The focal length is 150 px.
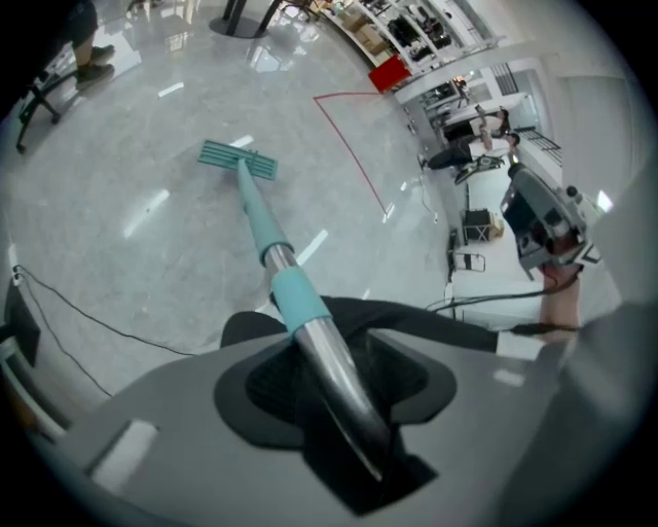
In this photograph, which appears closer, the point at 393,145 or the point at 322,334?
the point at 322,334

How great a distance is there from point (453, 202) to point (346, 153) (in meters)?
3.068

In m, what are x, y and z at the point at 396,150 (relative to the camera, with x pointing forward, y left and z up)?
(1.544, -0.801, 1.308)

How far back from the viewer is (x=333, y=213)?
99.5 cm

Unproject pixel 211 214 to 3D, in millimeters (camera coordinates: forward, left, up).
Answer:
(575, 524, 201)

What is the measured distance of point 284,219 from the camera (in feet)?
2.593

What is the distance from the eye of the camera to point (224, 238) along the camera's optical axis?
2.029ft

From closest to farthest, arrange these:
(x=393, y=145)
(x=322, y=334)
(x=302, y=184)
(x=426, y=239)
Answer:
1. (x=322, y=334)
2. (x=302, y=184)
3. (x=393, y=145)
4. (x=426, y=239)

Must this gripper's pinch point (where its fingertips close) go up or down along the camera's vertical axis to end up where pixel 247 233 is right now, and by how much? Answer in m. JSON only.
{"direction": "up", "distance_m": 0.181}

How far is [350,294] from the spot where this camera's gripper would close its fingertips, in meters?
1.025

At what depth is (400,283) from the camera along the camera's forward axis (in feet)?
5.177

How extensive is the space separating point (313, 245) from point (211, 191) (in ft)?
1.952

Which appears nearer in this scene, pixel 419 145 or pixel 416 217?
pixel 416 217

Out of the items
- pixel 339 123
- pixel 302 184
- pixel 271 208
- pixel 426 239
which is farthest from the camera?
pixel 426 239

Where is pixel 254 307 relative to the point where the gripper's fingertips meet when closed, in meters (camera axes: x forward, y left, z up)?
(0.596, 0.380, -0.182)

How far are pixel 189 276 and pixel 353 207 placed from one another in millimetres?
1072

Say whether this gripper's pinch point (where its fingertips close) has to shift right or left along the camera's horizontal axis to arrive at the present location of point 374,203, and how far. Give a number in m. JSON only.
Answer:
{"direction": "right", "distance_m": 0.385}

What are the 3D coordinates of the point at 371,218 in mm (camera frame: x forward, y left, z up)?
(1244, -353, 344)

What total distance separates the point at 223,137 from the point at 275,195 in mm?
410

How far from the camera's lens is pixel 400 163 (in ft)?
5.238

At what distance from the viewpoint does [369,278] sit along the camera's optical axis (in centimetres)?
123.8

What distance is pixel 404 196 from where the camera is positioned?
1627 millimetres

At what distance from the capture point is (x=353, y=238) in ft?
3.645

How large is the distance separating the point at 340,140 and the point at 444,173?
2.746 m

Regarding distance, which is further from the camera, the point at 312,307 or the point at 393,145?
the point at 393,145

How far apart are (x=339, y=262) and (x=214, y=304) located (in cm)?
76.0

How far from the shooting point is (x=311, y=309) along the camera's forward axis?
3.31 inches
